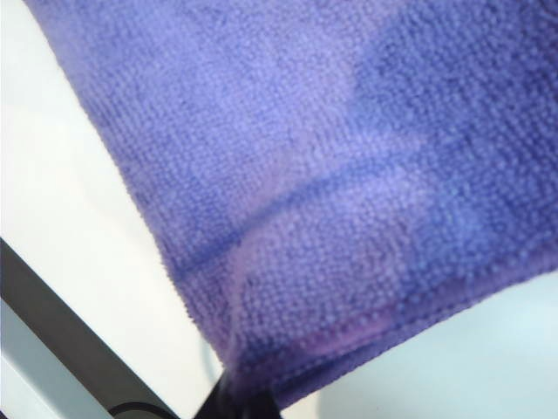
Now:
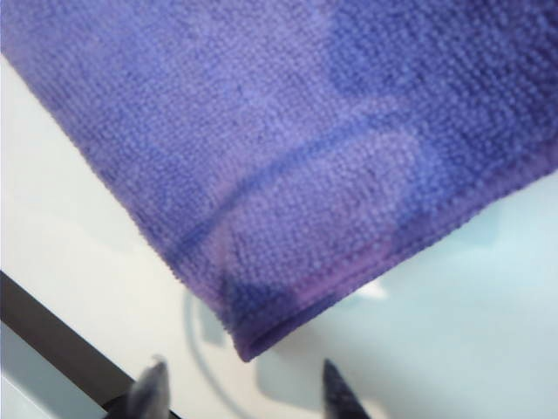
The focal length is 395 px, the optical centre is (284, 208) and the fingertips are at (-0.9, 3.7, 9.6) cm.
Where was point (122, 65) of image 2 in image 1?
[179, 93]
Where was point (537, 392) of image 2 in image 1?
out of view
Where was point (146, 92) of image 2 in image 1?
[197, 122]
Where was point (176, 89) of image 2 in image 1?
[228, 124]
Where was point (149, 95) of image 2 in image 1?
[200, 126]
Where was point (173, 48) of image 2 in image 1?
[232, 86]
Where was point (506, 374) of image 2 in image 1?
out of view
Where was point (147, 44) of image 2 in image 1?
[207, 79]
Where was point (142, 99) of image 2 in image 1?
[192, 128]
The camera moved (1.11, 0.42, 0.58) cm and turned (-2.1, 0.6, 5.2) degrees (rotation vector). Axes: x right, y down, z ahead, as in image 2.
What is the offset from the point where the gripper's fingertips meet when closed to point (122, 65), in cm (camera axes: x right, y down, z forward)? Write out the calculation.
In image 1: (179, 93)
Lens distortion: small
With the camera's turn undone = (179, 93) rotated by (2.1, -0.6, -5.2) degrees = (163, 87)
Shift in x = 163 − 122 = 41 px
Pixels from centre = 163 − 284 = -121 px
Depth = (focal length × move right − pixels from centre × move ahead) ÷ shift = (395 × 1.11 − (-121) × 0.58) ÷ 41 = (438.45 − (-70.18)) ÷ 41 = 508.63 ÷ 41 = 12.4 cm
Right of the camera = (x − centre x) × depth ÷ focal length = (122 − 284) × 12.4 ÷ 395 = -5.1 cm
Down from the camera = (y − centre y) × depth ÷ focal length = (65 − 208) × 12.4 ÷ 395 = -4.5 cm
Offset = (right, down, depth) − fingertips = (-5.1, -4.5, 12.4) − (-0.9, 3.7, 9.6) = (-4.2, -8.2, 2.8) cm
Would the fingertips close on that exact spot? no
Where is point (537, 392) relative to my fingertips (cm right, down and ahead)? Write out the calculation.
In image 1: out of view, so can't triangulate
Depth ≈ 11.1 cm
Right of the camera = (x − centre x) × depth ÷ focal length = (537 − 284) × 11.1 ÷ 395 = 7.1 cm
Down from the camera = (y − centre y) × depth ÷ focal length = (392 − 208) × 11.1 ÷ 395 = 5.2 cm
Offset = (right, down, depth) − fingertips = (7.1, 5.2, 11.1) − (-0.9, 3.7, 9.6) = (8.0, 1.5, 1.5) cm
Would the fingertips close on that exact spot? no
